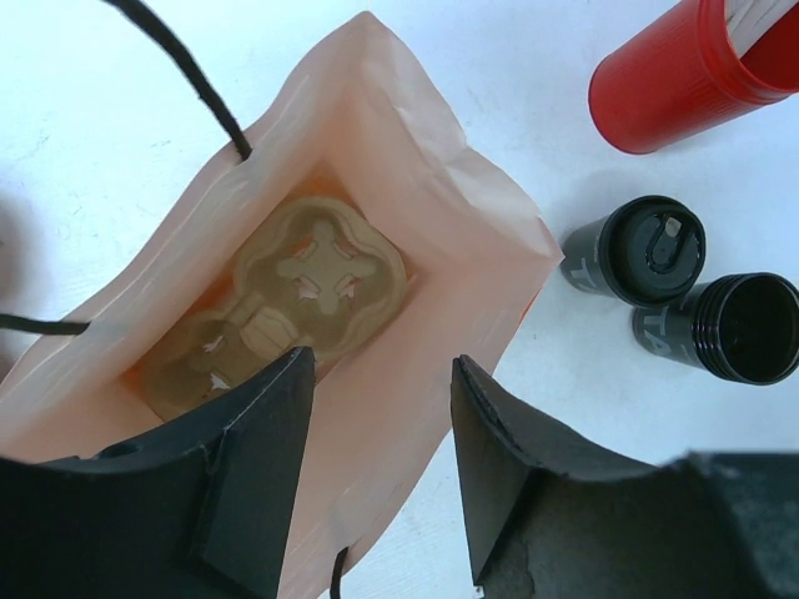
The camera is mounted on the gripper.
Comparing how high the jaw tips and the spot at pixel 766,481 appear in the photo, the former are higher.
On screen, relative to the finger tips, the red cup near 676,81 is higher.
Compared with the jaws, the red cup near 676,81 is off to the right.
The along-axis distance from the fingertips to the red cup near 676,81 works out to 295 mm.
